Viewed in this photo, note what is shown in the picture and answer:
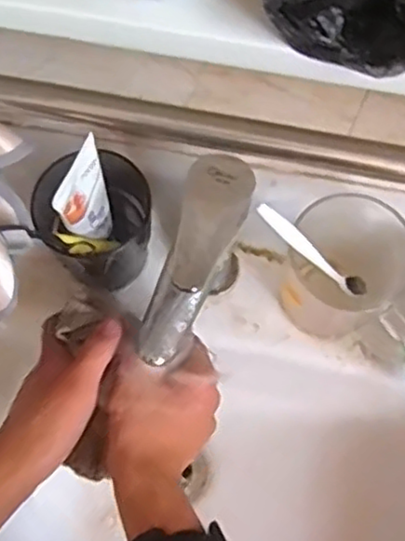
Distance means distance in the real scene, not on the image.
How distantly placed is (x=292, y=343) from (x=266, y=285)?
51mm

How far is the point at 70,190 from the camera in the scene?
429 mm

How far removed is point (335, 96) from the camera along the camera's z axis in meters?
0.441

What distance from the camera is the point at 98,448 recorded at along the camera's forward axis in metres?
0.487

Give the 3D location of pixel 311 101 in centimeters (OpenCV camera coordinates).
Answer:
(6.9, -11.0, 44.6)

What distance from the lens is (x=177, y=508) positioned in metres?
0.413

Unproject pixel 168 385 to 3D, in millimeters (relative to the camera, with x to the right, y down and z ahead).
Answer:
(-24, 78, 473)

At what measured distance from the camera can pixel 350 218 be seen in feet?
1.729

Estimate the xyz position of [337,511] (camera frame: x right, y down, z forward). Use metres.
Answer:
(0.112, 0.203, 0.604)

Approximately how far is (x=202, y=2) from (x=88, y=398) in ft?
0.972

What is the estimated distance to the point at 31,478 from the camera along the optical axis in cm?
43.9

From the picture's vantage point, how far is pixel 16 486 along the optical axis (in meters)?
0.431

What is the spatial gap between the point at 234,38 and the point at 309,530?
0.490 metres

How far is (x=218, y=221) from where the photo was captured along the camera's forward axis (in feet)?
1.379

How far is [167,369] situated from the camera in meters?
0.480

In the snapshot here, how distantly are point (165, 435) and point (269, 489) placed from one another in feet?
0.707
